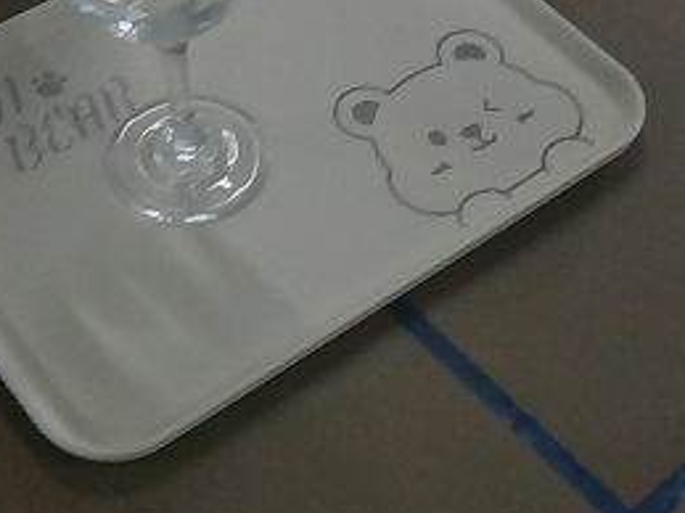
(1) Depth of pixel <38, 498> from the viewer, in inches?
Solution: About 17.8 in
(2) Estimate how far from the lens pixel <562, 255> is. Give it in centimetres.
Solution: About 51.9 cm
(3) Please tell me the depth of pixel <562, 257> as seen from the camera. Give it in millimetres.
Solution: About 519 mm
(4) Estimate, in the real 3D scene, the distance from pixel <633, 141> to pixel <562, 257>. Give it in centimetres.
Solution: About 7.4 cm
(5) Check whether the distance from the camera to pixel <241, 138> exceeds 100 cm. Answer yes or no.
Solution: No
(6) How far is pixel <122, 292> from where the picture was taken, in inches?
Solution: About 19.6 in
